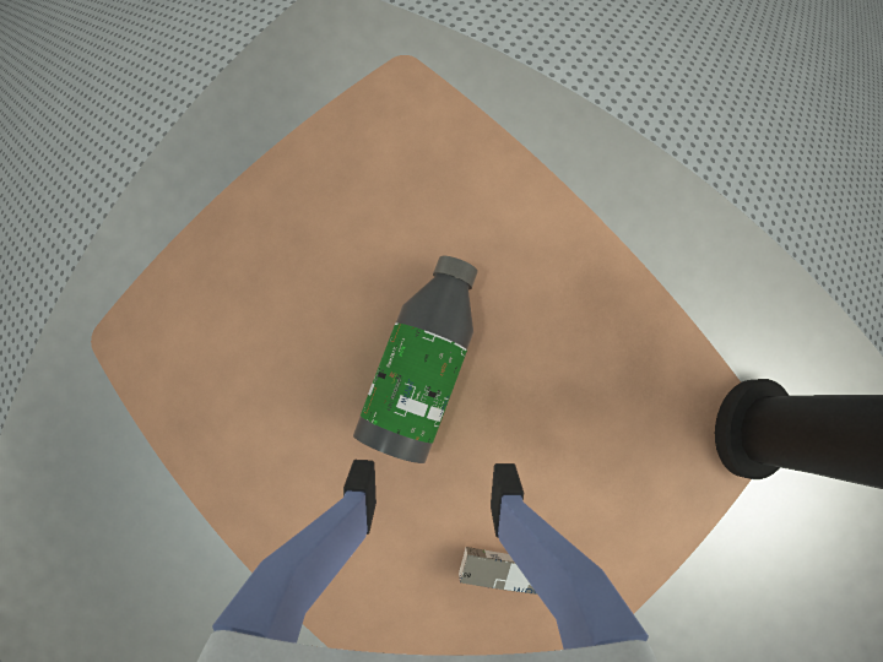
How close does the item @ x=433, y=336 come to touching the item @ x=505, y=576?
~7.9 cm

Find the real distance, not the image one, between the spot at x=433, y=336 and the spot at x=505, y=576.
~18.8 cm

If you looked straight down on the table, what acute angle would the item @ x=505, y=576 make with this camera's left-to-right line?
~13 degrees

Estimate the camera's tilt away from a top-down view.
~8 degrees

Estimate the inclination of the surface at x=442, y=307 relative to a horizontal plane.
~26 degrees

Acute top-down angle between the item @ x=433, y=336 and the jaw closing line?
~71 degrees

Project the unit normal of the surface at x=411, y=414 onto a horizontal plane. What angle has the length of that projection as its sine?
~15 degrees

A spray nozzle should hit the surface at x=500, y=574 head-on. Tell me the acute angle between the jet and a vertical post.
~0 degrees

